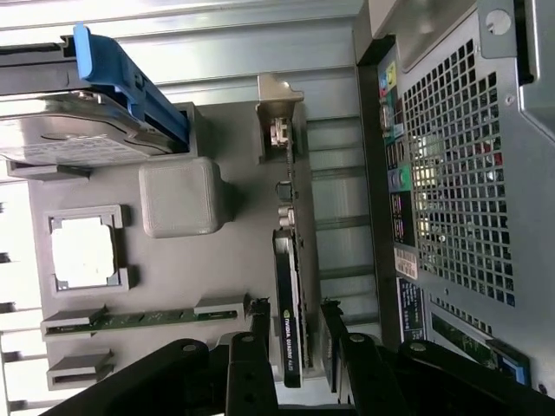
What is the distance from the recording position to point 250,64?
0.883 feet

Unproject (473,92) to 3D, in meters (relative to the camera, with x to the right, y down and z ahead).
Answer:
(0.086, -0.052, 0.147)

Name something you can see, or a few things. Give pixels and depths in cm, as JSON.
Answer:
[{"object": "grey moulded holder tray", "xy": [174, 277], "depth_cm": 26.5}, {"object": "narrow silvery-tan metal bracket", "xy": [275, 89], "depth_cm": 14.5}]

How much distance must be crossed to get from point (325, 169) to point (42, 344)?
0.886 ft

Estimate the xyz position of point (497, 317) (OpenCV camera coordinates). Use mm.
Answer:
(94, 45, 144)

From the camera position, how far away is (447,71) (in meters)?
0.163

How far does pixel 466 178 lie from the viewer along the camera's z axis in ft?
0.524

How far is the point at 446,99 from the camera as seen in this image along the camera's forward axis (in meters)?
0.167

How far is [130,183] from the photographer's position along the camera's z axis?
262 mm

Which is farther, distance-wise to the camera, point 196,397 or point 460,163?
point 460,163

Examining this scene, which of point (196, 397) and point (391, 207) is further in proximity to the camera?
point (391, 207)

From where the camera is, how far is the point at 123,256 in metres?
0.264

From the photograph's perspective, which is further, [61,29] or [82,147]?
[61,29]

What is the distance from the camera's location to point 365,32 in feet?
0.751

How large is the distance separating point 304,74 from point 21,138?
196 millimetres

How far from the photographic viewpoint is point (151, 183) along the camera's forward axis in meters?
0.125

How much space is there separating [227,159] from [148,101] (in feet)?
0.369

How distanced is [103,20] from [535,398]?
1.097 ft
